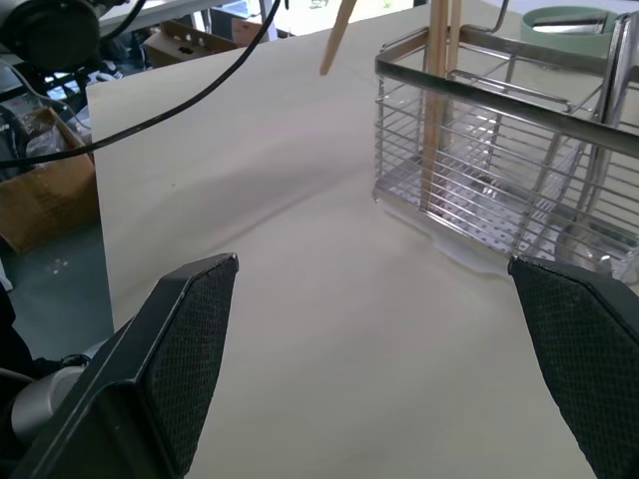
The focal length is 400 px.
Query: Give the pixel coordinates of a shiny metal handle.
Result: (611,111)
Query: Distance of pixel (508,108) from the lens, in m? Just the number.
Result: 0.217
